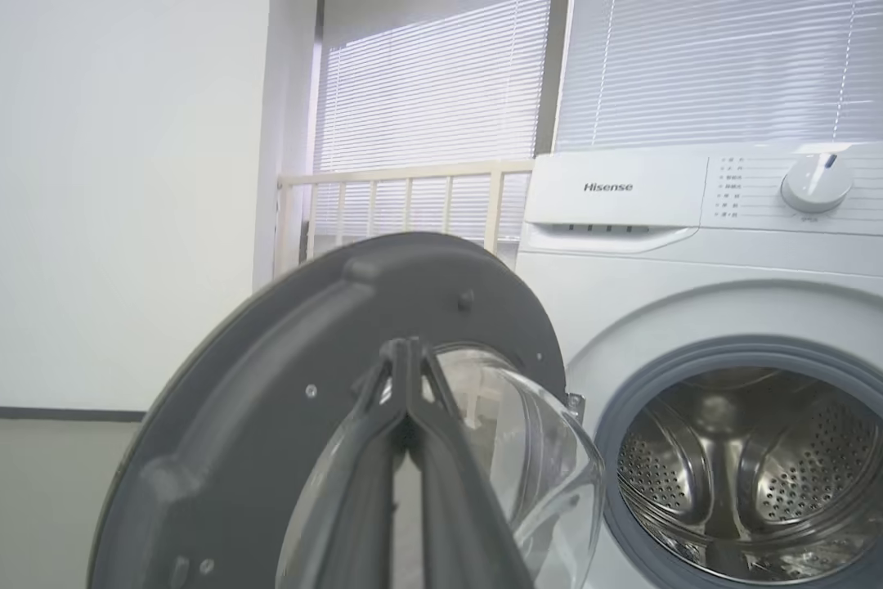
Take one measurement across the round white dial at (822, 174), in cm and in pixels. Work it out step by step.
Physical size ≈ 6.0 cm
Edges: (798, 210), (836, 155)
Apparent size = √((836 - 798)² + (210 - 155)²) = 67 px
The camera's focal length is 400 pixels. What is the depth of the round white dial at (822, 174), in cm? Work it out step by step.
Distance from the camera = focal length × physical size / apparent size = 400 × 6.0 / 67 = 35.8 cm
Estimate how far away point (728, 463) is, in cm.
48.2
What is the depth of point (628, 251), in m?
0.472
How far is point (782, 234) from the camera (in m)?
0.388
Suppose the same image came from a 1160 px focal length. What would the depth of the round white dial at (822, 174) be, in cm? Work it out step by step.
Distance from the camera = focal length × physical size / apparent size = 1160 × 6.0 / 67 = 103.9 cm
